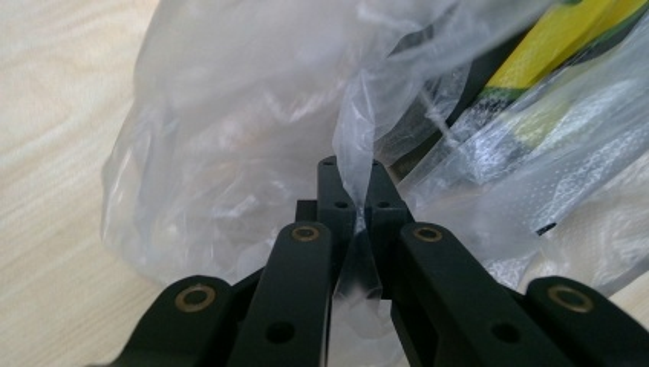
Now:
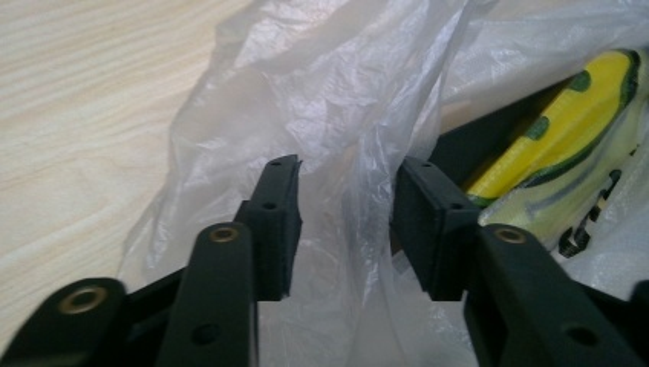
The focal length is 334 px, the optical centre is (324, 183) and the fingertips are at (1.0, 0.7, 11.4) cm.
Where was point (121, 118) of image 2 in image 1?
[71, 6]
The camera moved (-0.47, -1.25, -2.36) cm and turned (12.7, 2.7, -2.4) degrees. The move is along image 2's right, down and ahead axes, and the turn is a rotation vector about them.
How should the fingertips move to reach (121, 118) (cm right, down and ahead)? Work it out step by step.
Match in image 1: (71, 6)
Lens distortion: small
Without the rotation = (71, 6) rotated by (-12.7, -2.7, 2.4) degrees = (76, 78)
Disparity in x = 76 − 121 = -45 px
Pixels from centre = 76 − 324 = -248 px
Depth = (focal length × move right − pixels from centre × move ahead) ÷ disparity = (334 × (-0.47) − (-248) × (-2.36)) ÷ (-45) = (-156.98 − 585.28) ÷ (-45) = -742.26 ÷ (-45) = 16.5 cm
Right of the camera = (x − centre x) × depth ÷ focal length = (121 − 324) × 16.5 ÷ 334 = -10.0 cm
Down from the camera = (y − centre y) × depth ÷ focal length = (118 − 183) × 16.5 ÷ 334 = -3.2 cm
Offset = (right, down, depth) − fingertips = (-10.0, -3.2, 16.5) − (1.0, 0.7, 11.4) = (-11.0, -3.9, 5.1) cm
Is that point where the fingertips would close? no
